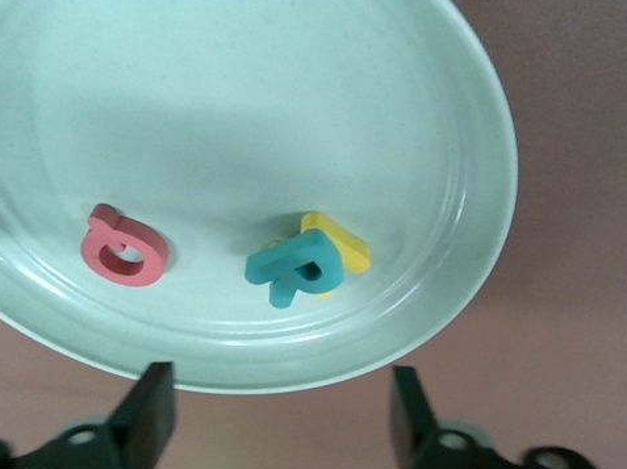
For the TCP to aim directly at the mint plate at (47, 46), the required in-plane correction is 7.0 centimetres to the left and 11.2 centimetres up.
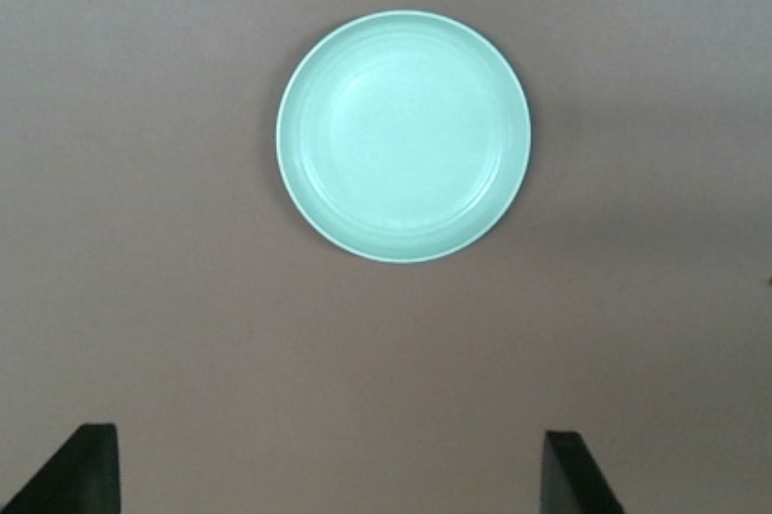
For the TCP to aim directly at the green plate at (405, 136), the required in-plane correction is 3.3 centimetres to the right and 7.3 centimetres up.
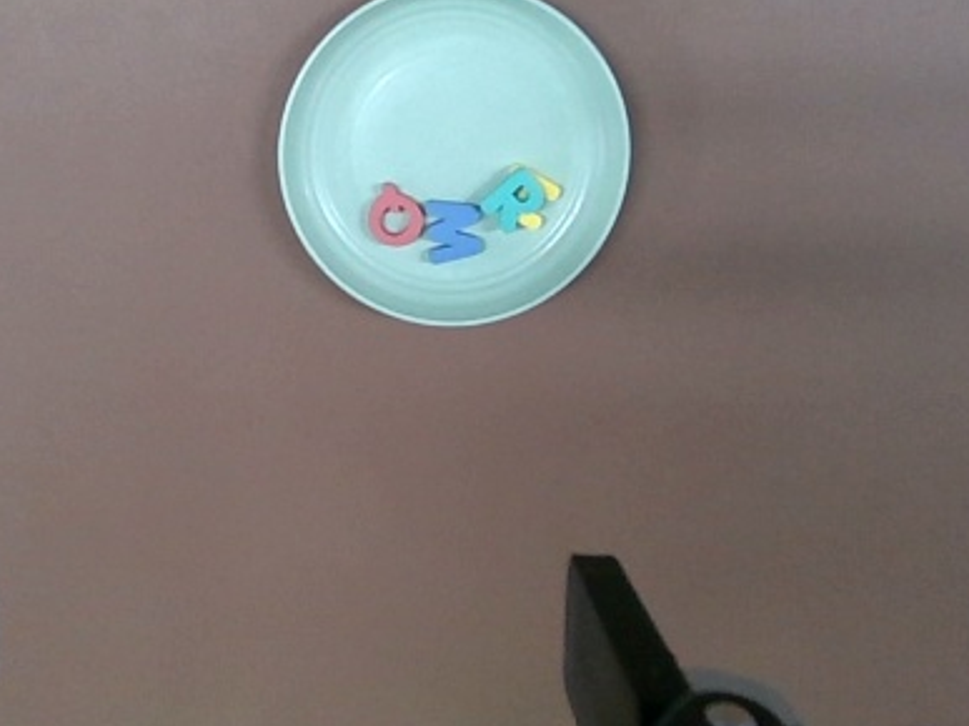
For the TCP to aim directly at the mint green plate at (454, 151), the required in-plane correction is 7.5 centimetres to the right and 7.6 centimetres up.
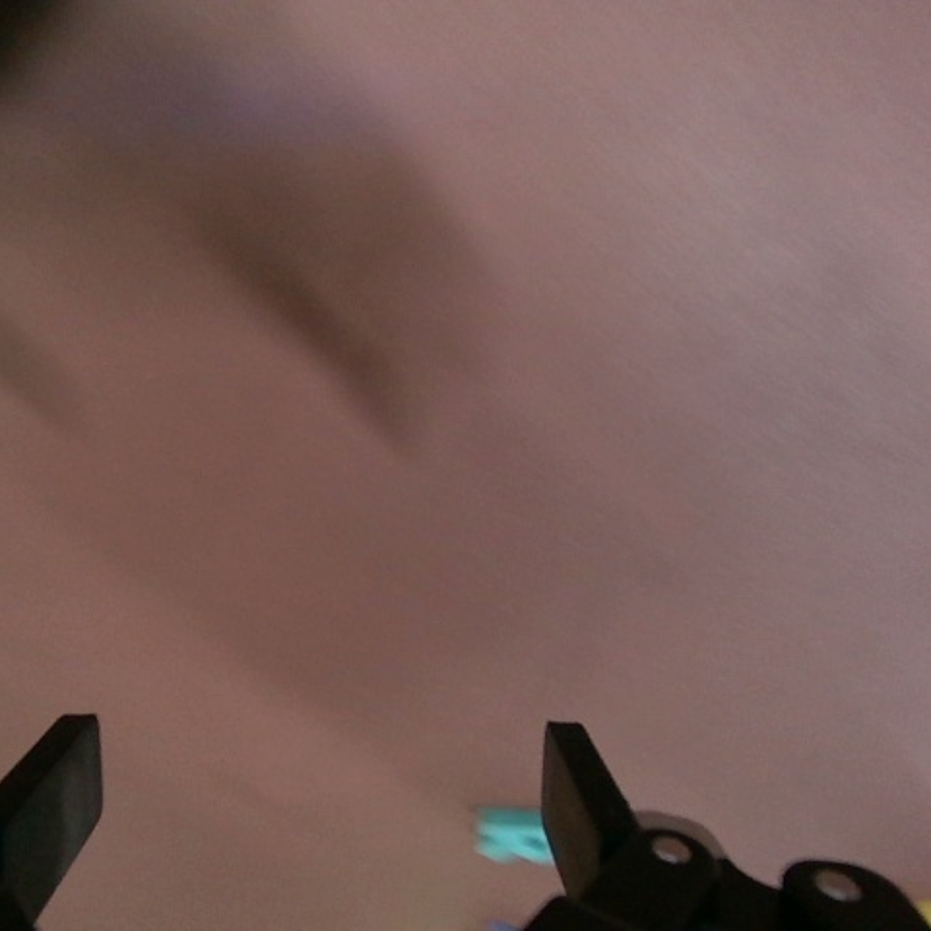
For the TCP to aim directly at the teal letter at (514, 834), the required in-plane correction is 7.1 centimetres to the right and 10.4 centimetres down.
